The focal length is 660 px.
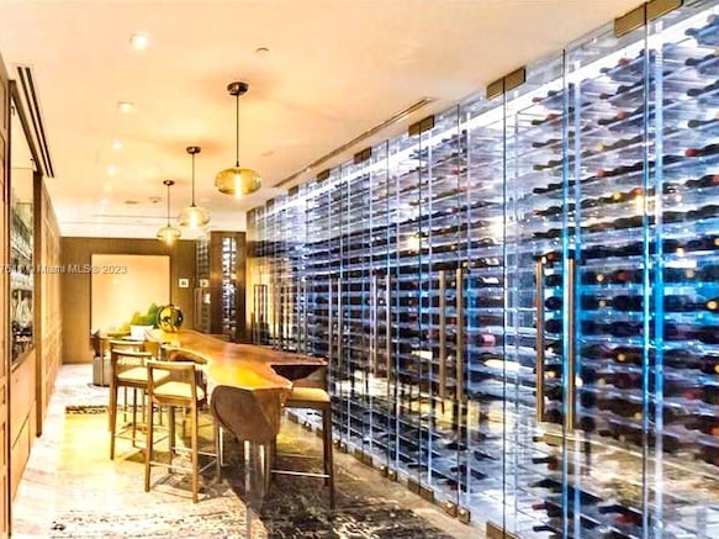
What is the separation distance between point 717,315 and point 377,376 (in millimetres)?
3238

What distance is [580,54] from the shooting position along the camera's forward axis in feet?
10.8

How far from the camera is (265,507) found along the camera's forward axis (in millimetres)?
4204

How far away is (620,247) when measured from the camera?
9.83 ft

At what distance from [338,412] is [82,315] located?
8151 millimetres

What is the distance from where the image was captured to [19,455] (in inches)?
183

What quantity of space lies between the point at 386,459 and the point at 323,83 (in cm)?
294

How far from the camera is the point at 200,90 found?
4001 millimetres

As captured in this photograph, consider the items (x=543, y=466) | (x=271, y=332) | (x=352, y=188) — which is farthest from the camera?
(x=271, y=332)

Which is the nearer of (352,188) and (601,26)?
(601,26)

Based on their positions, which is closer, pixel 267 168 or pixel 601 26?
pixel 601 26

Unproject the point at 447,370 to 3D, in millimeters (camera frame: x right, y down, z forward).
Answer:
(577, 666, 4374)

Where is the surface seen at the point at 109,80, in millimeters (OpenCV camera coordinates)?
(-1441, -1086, 3824)

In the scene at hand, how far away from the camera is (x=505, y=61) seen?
139 inches

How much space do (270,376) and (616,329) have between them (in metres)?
1.77

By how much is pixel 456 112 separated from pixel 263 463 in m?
2.61

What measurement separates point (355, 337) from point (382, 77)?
2.78 metres

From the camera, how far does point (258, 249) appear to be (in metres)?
9.47

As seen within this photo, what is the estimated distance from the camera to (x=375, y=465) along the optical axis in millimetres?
5297

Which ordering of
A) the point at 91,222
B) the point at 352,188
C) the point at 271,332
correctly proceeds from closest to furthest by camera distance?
1. the point at 352,188
2. the point at 271,332
3. the point at 91,222

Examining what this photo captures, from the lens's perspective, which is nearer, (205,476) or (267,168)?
(205,476)

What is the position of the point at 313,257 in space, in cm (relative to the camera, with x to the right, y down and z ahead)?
(-49, -13, 716)

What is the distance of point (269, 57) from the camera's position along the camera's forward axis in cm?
344
